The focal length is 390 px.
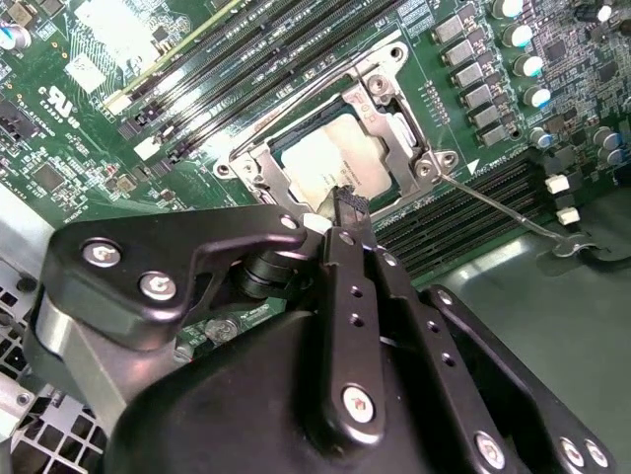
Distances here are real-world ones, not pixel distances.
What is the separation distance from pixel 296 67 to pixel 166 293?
4.87 inches

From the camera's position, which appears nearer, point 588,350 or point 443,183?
point 588,350

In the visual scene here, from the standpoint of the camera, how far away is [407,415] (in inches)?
3.03

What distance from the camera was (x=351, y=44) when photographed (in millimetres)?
161

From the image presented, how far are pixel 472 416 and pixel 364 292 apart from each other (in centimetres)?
3.6

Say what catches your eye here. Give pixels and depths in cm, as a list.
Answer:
- silver cpu cover (389,93): 16.8 cm
- thin locking lever (497,207): 19.9 cm

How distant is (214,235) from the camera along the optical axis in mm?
94

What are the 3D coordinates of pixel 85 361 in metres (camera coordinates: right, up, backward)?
(-0.041, -0.023, -0.069)

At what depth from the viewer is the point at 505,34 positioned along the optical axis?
6.25 inches

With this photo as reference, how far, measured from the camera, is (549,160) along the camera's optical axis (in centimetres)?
17.2

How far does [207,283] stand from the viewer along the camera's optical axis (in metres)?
0.10

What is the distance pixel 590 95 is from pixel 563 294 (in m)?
0.09

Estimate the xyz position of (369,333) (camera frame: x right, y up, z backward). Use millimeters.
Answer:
(12, -21, -84)

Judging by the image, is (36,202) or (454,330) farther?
(36,202)

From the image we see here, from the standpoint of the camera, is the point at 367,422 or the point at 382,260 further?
the point at 382,260

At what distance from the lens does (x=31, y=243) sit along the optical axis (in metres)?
0.22

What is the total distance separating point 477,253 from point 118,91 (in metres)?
0.20

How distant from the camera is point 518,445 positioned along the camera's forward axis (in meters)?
0.09
